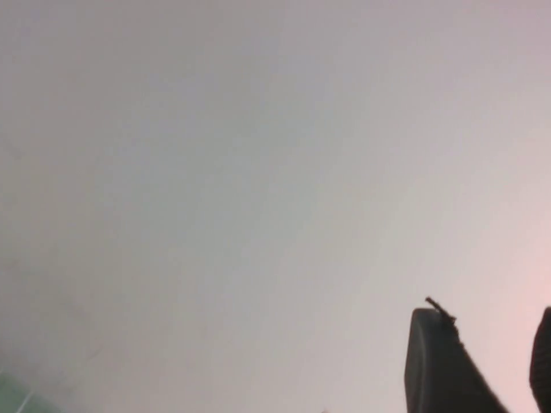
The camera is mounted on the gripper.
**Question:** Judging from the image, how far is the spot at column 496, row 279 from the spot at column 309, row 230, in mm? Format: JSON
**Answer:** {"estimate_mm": 230}

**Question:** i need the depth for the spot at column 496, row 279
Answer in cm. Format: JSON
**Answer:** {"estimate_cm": 60.5}

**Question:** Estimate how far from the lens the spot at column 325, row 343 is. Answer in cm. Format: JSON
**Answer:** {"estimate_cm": 65.9}

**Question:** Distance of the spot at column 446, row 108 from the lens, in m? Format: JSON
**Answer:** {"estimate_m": 0.510}

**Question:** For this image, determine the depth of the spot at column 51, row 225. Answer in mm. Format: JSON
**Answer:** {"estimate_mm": 592}

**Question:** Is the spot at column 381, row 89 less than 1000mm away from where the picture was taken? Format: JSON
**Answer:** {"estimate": true}

